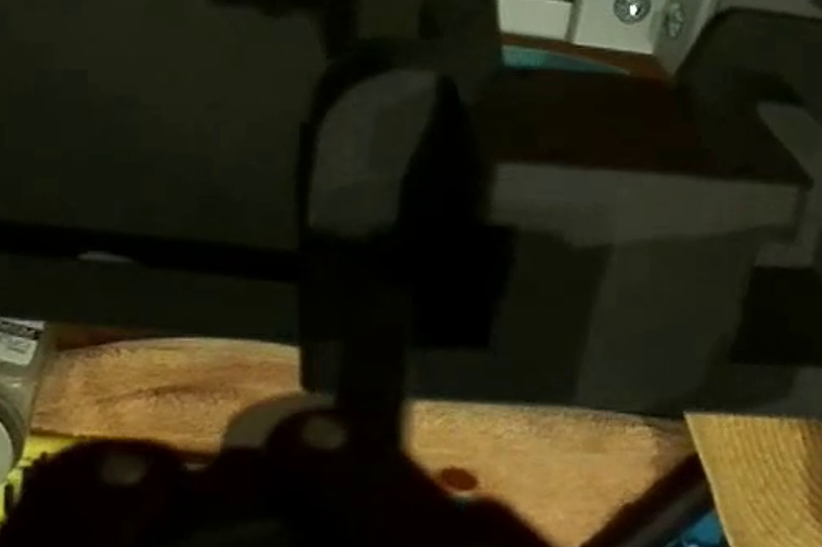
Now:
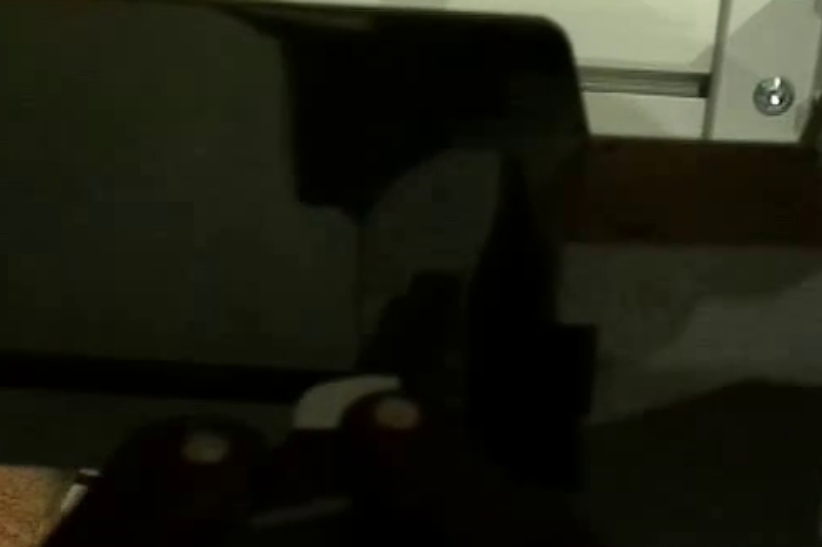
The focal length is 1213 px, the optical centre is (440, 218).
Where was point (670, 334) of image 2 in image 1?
[566, 244]
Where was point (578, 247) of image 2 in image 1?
[508, 165]
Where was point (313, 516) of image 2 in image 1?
on the gripper
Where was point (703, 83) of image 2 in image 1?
out of view
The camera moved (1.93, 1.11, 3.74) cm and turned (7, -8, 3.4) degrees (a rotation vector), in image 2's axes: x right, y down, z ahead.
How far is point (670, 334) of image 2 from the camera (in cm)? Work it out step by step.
Match in image 1: (566, 244)
Lens distortion: small
Without the rotation = (566, 244) rotated by (-7, 8, -3.4) degrees = (749, 383)
Disparity in x = 749 − 670 = 79 px
Pixels from centre = 749 − 440 = 309 px
Depth = (focal length × move right − pixels from centre × move ahead) ÷ disparity = (1213 × 1.93 − 309 × 3.74) ÷ 79 = (2341.09 − 1155.66) ÷ 79 = 1185.43 ÷ 79 = 15.0 cm
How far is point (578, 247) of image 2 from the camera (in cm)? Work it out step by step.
Match in image 1: (508, 165)
Lens distortion: small
Without the rotation = (508, 165) rotated by (-7, 8, -3.4) degrees = (682, 305)
Disparity in x = 682 − 578 = 104 px
Pixels from centre = 682 − 440 = 242 px
Depth = (focal length × move right − pixels from centre × move ahead) ÷ disparity = (1213 × 1.93 − 242 × 3.74) ÷ 104 = (2341.09 − 905.08) ÷ 104 = 1436.01 ÷ 104 = 13.8 cm
